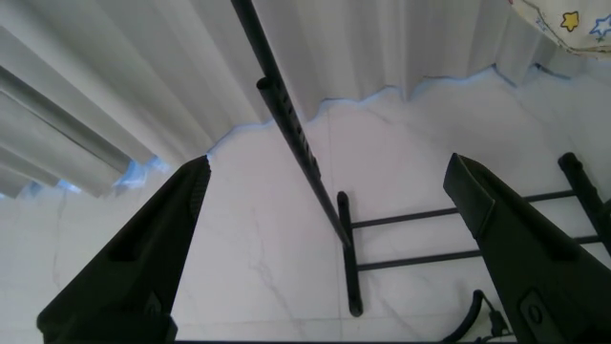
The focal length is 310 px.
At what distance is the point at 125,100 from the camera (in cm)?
103.7

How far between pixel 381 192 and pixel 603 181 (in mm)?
640

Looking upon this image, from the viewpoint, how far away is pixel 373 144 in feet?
3.817

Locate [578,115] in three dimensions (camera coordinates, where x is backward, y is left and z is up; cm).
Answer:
(-100.9, -91.5, 19.9)

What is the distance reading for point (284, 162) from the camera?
4.038 ft

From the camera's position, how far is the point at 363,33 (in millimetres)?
1037

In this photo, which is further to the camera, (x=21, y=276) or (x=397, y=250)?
(x=21, y=276)

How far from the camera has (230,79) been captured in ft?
3.823

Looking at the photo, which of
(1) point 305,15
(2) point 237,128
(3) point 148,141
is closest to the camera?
(1) point 305,15

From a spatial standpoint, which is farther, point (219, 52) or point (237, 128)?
point (237, 128)

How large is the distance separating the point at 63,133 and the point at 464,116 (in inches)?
57.88

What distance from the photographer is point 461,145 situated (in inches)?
41.98

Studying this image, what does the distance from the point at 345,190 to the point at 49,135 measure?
107.5cm

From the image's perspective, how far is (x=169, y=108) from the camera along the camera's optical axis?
1.195m

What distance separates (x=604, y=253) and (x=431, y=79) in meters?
0.777

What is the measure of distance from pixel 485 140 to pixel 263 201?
0.811 meters

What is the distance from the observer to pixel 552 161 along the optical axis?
0.962 m

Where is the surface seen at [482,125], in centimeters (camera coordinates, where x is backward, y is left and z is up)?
(-108.2, -63.8, 17.4)

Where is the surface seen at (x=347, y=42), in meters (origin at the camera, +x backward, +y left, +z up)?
(-1.058, -0.156, 0.454)

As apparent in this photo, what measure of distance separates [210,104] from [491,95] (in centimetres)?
108.9

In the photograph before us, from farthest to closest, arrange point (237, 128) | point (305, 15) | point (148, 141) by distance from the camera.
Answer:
point (237, 128), point (148, 141), point (305, 15)

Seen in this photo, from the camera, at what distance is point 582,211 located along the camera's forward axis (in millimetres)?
872

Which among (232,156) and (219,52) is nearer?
(219,52)
